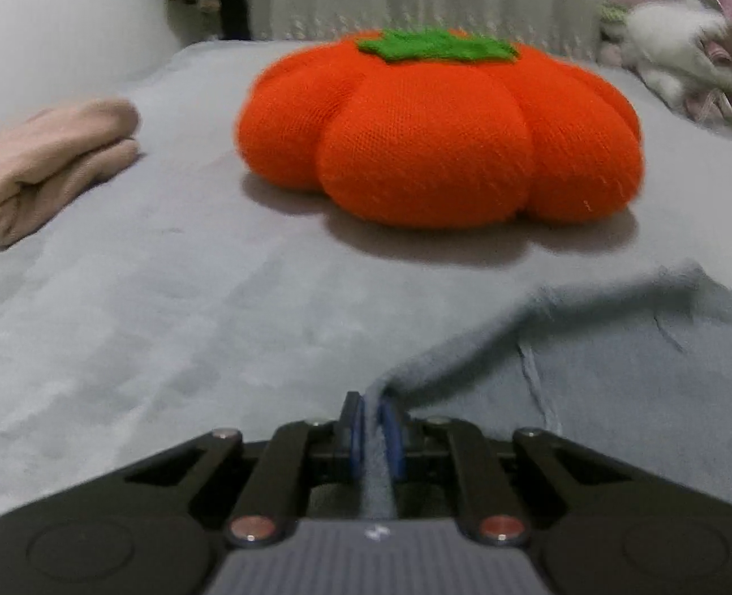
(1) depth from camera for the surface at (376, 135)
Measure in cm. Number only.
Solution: 24.1
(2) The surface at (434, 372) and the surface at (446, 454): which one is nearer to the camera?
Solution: surface at (446, 454)
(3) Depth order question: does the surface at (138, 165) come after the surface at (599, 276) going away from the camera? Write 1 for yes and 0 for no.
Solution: 1
